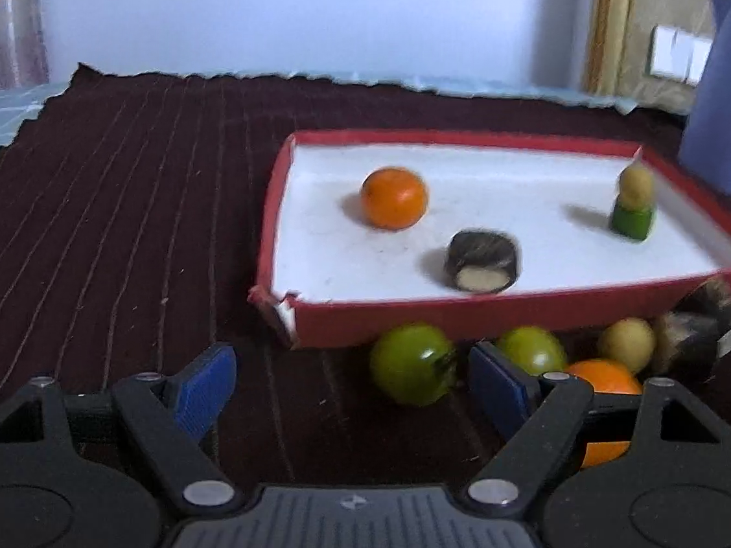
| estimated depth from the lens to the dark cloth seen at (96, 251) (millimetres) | 271 |
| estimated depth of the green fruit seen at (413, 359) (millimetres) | 179 |
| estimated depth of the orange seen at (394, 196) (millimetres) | 294 |
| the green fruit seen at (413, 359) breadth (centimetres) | 3 |
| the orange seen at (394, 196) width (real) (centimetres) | 4 |
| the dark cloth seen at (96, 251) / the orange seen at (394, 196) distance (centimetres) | 19 |
